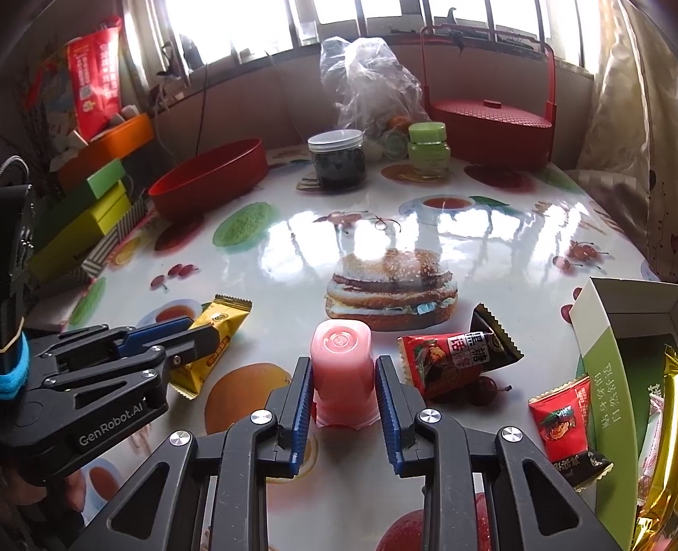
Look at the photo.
Find the depth of the pink jelly cup at (342,369). Use millimetres. -> 100
Which is at less depth: point (533,370) or point (259,134)? -> point (533,370)
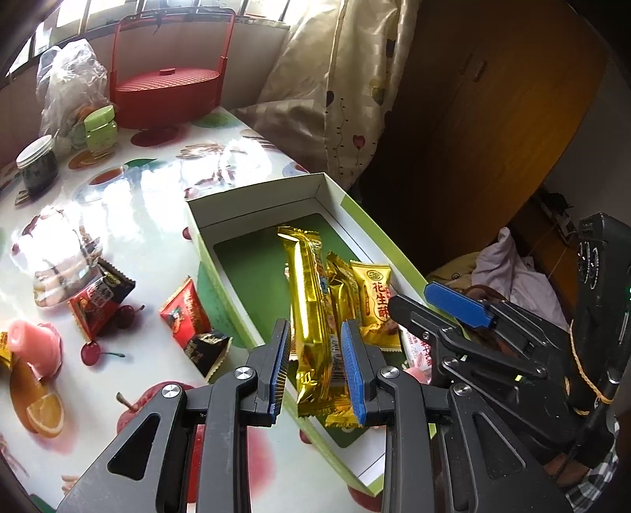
Find the depth of the yellow peanut-crisp pack at (373,304). Use millimetres. -> 182
Which is at less depth: the open white-and-green box at (327,186) or the curtain at (355,99)? -> open white-and-green box
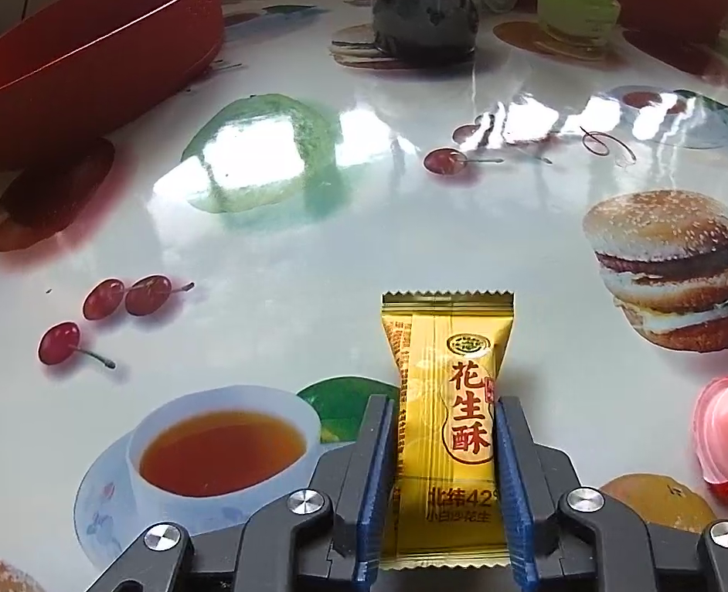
Find the depth of the dark jar at (427,4). Use millimetres. -> 231
Which is at less depth: the yellow peanut-candy packet at (448,413) or the red oval basket at (95,58)? -> yellow peanut-candy packet
